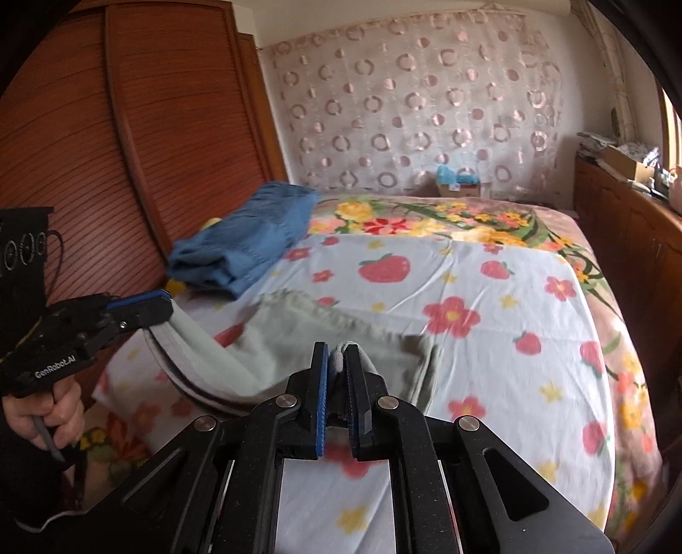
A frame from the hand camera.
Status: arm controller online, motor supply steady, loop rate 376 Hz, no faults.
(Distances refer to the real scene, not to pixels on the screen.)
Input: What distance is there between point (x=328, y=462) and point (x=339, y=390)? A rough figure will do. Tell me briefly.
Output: Somewhere around 122 mm.
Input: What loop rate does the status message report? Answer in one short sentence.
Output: The reported loop rate is 376 Hz.
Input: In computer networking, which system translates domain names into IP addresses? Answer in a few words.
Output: The Domain Name System (DNS)
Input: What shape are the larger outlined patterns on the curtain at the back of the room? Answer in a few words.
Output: Round rings
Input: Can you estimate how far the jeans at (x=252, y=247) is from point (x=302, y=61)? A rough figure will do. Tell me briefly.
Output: Roughly 2131 mm in a straight line.
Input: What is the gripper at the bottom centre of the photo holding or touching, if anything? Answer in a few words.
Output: A grey-green piece of cloth
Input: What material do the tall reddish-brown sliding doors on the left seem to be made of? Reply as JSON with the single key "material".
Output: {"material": "wood"}
